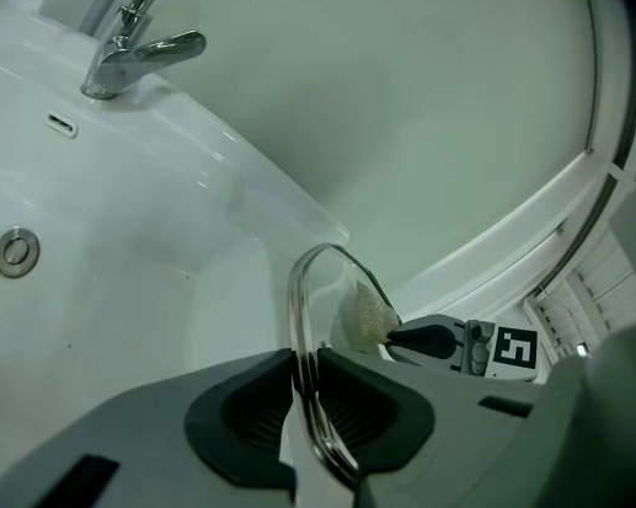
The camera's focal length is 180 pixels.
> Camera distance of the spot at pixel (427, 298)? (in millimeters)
1023
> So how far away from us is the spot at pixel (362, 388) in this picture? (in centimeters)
6.6
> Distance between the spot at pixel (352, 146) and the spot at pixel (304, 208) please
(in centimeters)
23.6
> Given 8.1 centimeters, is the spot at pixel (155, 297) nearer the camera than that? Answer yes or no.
No.
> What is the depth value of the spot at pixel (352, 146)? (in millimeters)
445
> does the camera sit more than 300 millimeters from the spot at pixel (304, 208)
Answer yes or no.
Yes.
